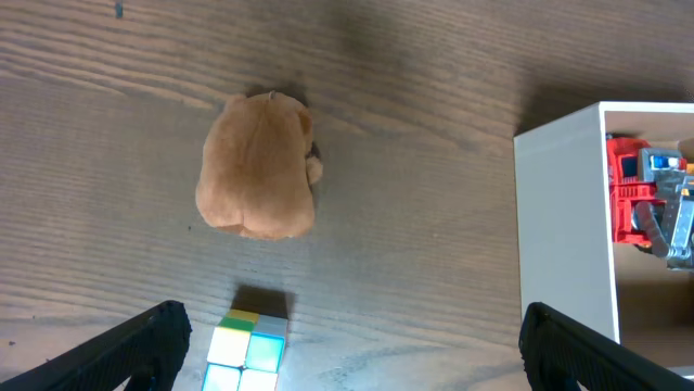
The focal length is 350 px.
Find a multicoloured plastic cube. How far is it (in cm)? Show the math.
Location: (249, 337)
Opposite edges: (210, 348), (280, 362)
Apparent size = √((280 - 210)² + (362 - 348)²) = 71 px
Real size ≈ 5.1 cm
Distance from the camera = focal length · real size / apparent size = 350 · 5.1 / 71 = 25.1 cm
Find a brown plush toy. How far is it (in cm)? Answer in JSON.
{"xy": [254, 197], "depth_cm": 22.7}
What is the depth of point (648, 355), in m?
0.341
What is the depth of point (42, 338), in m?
0.278
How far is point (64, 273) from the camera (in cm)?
28.3
